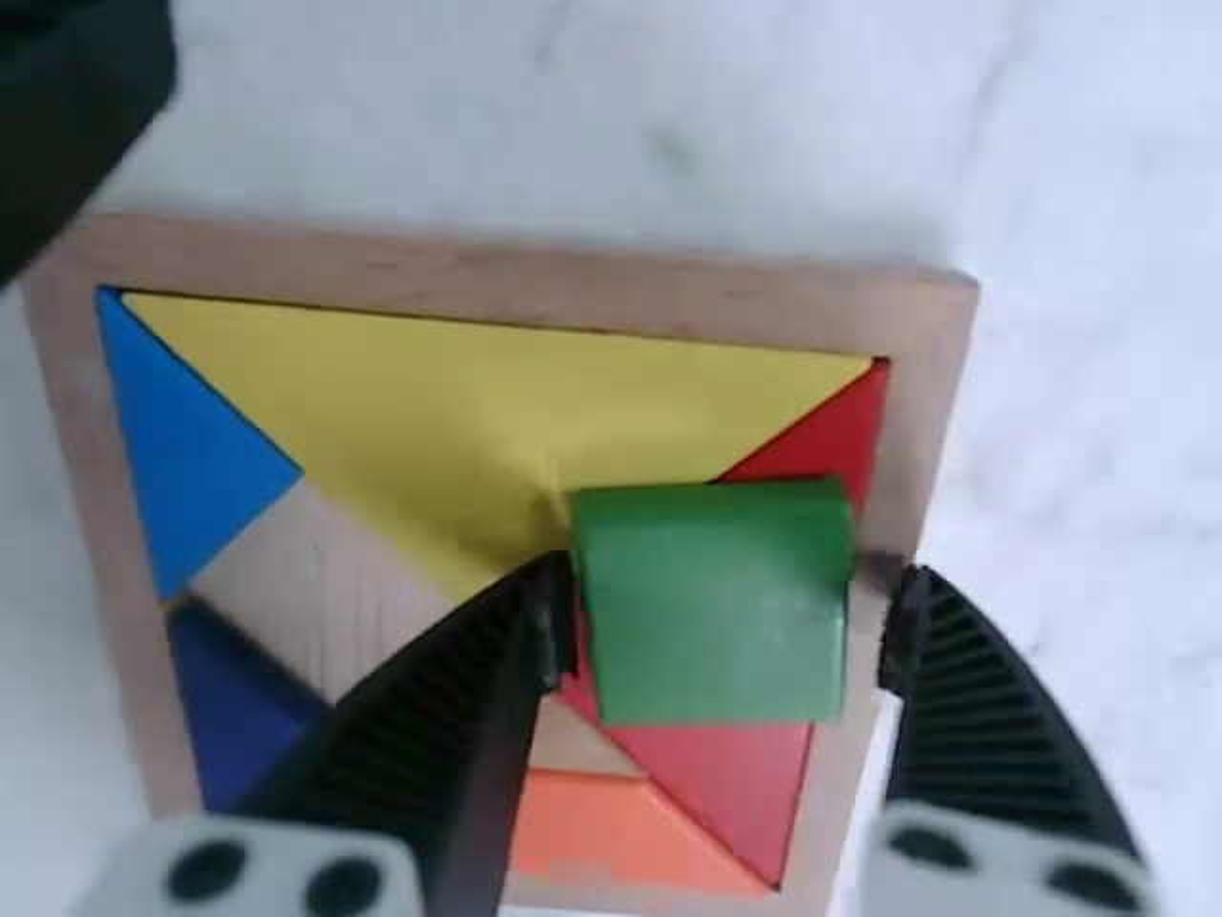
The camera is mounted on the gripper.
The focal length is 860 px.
Q: Before the grasp: does the green square @ (715,583) fit within a 0.057 m grip aperture? Answer yes or no.
A: Yes.
Q: Is it the green square @ (715,583) or the red triangle @ (732,774) that's farther from the camera?
A: The red triangle.
Q: What's the range from the camera to the light-blue triangle @ (210,472)? Answer in meters.
A: Approximately 0.124 m.
